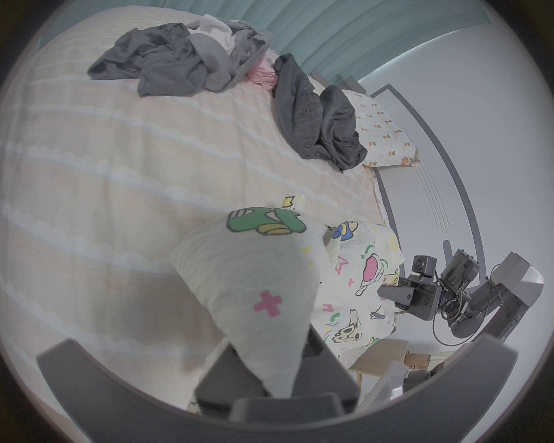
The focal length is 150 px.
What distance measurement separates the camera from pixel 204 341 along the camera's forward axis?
11.2cm

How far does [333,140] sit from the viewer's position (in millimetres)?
329

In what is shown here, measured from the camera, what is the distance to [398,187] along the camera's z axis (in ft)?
2.287

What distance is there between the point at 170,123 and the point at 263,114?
0.197 meters

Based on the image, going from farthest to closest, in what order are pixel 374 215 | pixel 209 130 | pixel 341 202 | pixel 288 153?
1. pixel 374 215
2. pixel 341 202
3. pixel 288 153
4. pixel 209 130

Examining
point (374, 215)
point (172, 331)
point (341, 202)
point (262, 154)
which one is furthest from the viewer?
point (374, 215)

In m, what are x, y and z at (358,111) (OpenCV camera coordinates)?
(0.484, -0.656, 0.694)

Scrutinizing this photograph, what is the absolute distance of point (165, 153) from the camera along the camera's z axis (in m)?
0.140

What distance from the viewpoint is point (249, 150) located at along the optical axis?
0.222m

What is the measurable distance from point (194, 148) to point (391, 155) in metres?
0.866

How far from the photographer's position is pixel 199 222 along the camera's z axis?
0.486 feet

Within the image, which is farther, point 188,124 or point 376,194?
point 376,194

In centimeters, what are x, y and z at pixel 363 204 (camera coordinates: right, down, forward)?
(30.5, -6.1, 47.8)

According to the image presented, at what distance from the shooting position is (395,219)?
701 millimetres

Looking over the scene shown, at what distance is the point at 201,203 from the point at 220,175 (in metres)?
0.046

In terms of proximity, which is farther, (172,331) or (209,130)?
(209,130)

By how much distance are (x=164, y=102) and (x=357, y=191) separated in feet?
1.810

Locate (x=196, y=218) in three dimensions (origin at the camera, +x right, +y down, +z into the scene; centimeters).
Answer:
(-8.5, -0.4, 14.7)

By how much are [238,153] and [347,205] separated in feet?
1.007

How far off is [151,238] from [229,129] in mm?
191

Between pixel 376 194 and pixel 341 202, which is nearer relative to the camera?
pixel 341 202

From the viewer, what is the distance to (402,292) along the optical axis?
5.97 inches

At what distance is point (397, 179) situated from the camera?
70.7 centimetres
